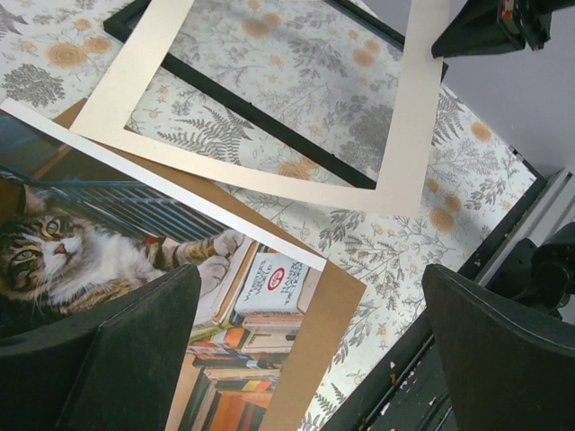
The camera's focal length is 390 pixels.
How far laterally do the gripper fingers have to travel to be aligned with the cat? 248mm to the left
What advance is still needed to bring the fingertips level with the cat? 123mm
